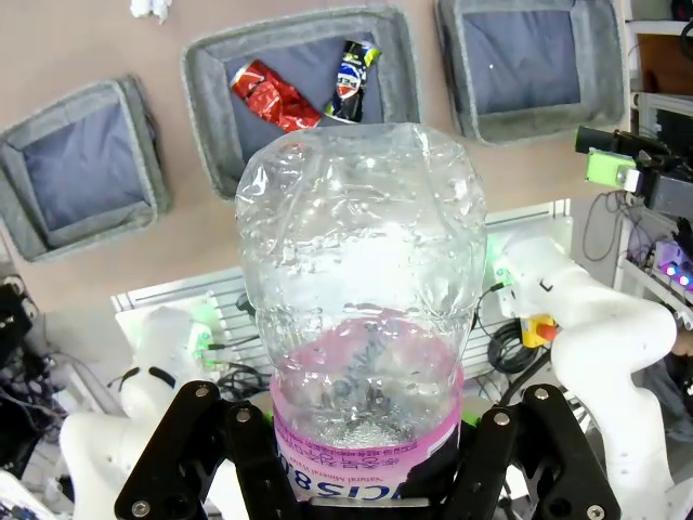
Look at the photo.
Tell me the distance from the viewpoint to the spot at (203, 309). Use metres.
0.795 m
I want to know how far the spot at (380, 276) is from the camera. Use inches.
3.3 in
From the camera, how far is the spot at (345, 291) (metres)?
0.085 m
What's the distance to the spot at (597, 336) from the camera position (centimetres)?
50.8 cm
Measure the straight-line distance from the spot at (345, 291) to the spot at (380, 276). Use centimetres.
0.8 cm
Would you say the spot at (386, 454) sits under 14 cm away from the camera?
yes
